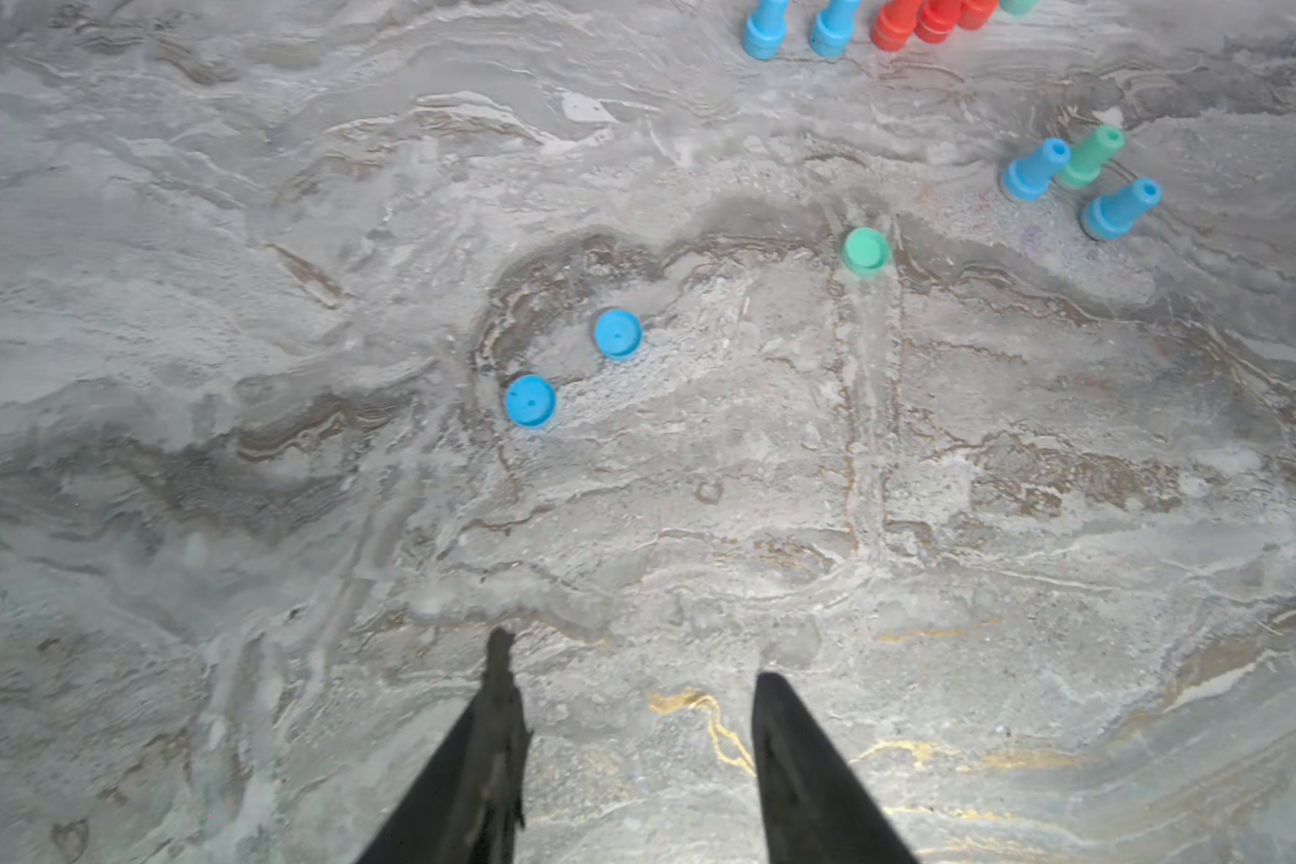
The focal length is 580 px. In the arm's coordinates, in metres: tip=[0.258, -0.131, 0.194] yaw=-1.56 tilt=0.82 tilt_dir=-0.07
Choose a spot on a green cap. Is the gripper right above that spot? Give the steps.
Green cap: at (864, 250)
Going straight down, the gripper lands at: (605, 642)
Gap right in the image ~ 0.149 m
Gap up in the image ~ 0.196 m
Image right, in the arm's axes = (cos(yaw), sin(yaw)) = (cos(-1.56), sin(-1.56)) = (0.011, -1.000)
Image up, in the arm's axes = (-sin(yaw), cos(yaw)) = (1.000, 0.011)
Move = gap right * image right + gap up * image up = 0.149 * (0.011, -1.000) + 0.196 * (1.000, 0.011) = (0.198, -0.147) m
New position = tip + move = (0.258, -0.131) + (0.198, -0.147) = (0.456, -0.278) m
Distance to move = sqrt(0.198**2 + (-0.147)**2) = 0.247 m
Lined up (within 0.02 m)? 0.247 >= 0.02, so no
